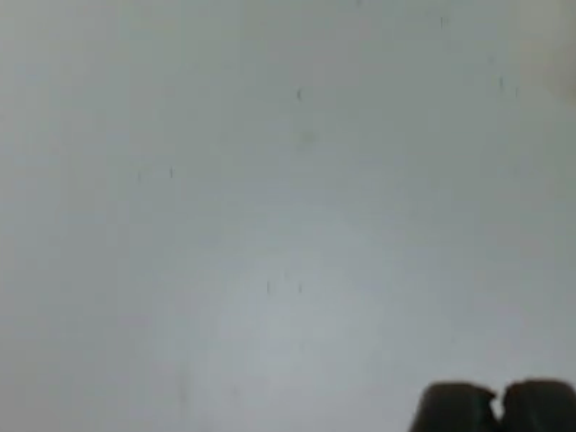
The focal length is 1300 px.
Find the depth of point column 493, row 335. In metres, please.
Estimated at 0.320 metres.
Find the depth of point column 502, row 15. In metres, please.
Estimated at 0.335 metres.
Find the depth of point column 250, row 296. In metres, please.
Estimated at 0.364 metres.
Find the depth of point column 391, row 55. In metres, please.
Estimated at 0.352 metres.
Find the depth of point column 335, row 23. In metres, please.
Estimated at 0.364 metres.
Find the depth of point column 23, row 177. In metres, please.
Estimated at 0.420 metres.
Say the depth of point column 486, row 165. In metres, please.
Somewhere near 0.330 metres.
